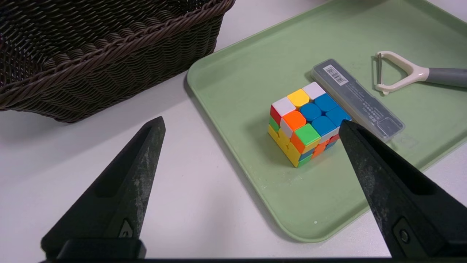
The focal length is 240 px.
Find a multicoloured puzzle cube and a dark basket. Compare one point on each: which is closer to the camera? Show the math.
Multicoloured puzzle cube: pixel (307, 117), depth ≈ 22.1 cm
Dark basket: pixel (89, 35), depth ≈ 36.1 cm
Depths: 22.1 < 36.1
Answer: multicoloured puzzle cube
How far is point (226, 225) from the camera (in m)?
0.235
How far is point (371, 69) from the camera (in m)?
0.314
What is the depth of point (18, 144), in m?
0.300
